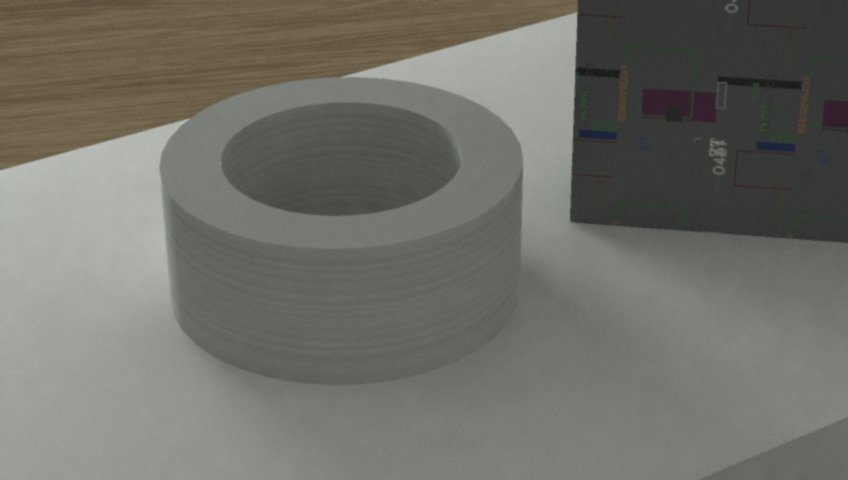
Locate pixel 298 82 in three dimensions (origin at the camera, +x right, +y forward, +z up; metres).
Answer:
(-0.042, 0.675, 0.053)

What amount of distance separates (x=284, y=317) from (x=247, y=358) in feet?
0.074

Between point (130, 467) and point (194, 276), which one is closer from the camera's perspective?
point (130, 467)

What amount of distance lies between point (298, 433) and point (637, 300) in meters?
0.128

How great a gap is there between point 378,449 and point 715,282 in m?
0.142

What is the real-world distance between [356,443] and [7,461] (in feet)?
0.328

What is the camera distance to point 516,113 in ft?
2.495

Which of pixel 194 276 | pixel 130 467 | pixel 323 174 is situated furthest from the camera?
pixel 323 174

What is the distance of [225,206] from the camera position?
602 mm

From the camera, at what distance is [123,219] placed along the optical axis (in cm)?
69.2

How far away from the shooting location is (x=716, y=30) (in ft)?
2.111

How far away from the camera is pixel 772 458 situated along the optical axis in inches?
22.75

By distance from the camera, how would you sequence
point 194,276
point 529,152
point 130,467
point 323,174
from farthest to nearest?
point 529,152 → point 323,174 → point 194,276 → point 130,467

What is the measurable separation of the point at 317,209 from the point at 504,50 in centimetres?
16.0

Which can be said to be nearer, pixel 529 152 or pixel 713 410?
pixel 713 410

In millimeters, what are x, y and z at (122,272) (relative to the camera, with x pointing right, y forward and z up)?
(-100, 662, -11)

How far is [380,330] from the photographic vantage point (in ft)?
1.957

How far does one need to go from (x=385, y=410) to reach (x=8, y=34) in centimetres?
286.6

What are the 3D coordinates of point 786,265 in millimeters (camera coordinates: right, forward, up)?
(120, 663, -8)

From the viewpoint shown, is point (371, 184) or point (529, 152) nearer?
point (371, 184)

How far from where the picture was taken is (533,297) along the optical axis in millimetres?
647

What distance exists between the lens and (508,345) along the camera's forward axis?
623 millimetres

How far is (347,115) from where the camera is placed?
26.16 inches
